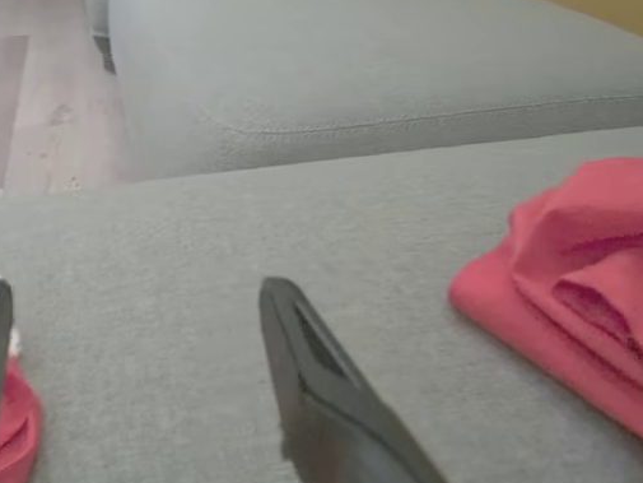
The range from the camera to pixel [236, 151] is 58.1 centimetres.
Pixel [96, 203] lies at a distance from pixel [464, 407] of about 24.1 centimetres.
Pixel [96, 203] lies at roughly 37.0 centimetres from the camera.
